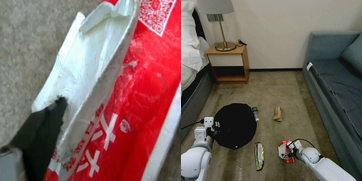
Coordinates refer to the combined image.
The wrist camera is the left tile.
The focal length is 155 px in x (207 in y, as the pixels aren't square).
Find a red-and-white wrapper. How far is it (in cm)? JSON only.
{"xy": [134, 106], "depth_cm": 10.0}
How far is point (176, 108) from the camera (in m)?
0.098
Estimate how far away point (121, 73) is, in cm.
10.1
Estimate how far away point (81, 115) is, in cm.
9.4
